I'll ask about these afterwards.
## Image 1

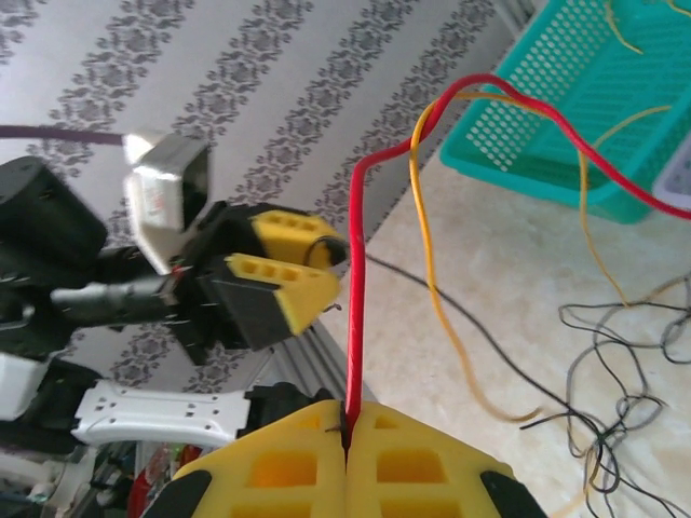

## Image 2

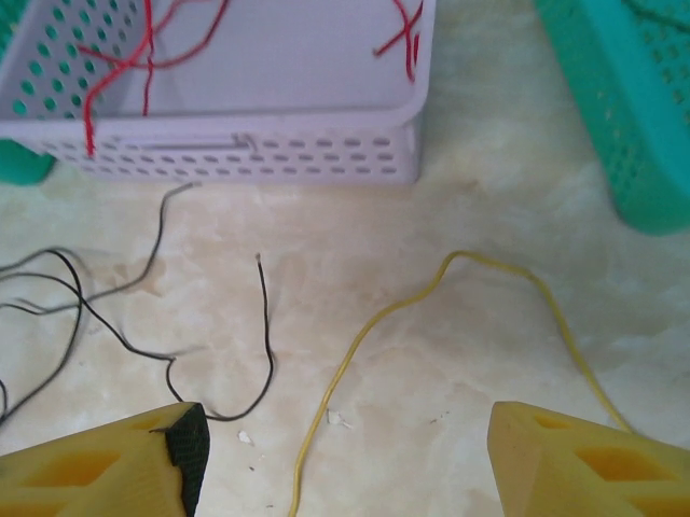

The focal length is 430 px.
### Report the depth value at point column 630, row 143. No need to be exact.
19 centimetres

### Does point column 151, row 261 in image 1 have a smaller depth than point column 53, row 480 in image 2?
no

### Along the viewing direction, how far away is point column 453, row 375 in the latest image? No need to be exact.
22 centimetres

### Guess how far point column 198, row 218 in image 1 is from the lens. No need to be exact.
27 centimetres

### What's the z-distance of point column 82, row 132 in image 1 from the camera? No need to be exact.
60 centimetres

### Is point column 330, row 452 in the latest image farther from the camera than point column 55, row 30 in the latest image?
no

